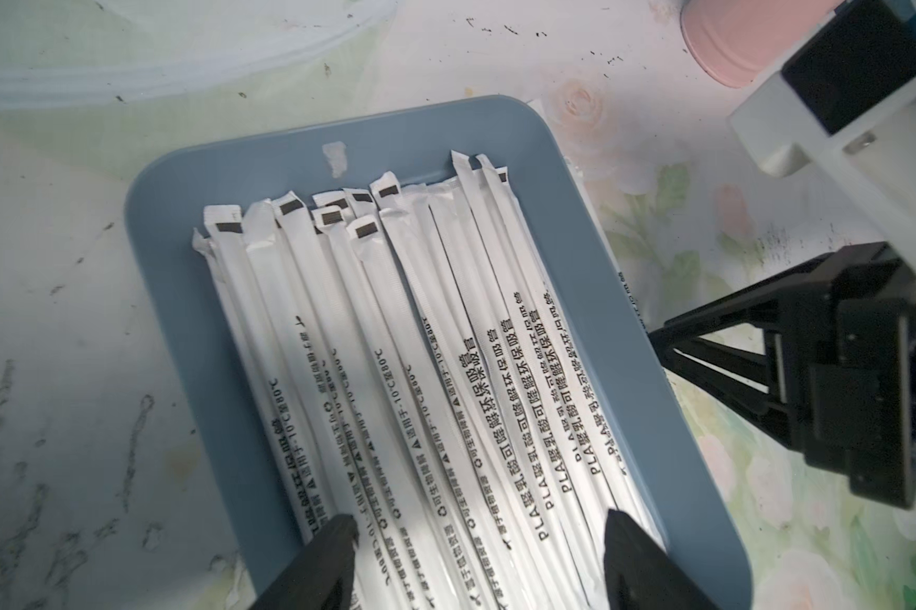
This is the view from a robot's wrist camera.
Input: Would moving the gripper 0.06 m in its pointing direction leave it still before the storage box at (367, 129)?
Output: yes
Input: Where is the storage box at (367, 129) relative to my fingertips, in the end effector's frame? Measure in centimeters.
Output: The gripper should go 5.0 cm left, 8.7 cm up and 11.5 cm forward.
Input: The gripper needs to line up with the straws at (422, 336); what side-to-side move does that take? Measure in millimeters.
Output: It comes to 28 mm left.
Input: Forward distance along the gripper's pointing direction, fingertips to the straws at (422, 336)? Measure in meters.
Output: About 0.091 m along the axis.
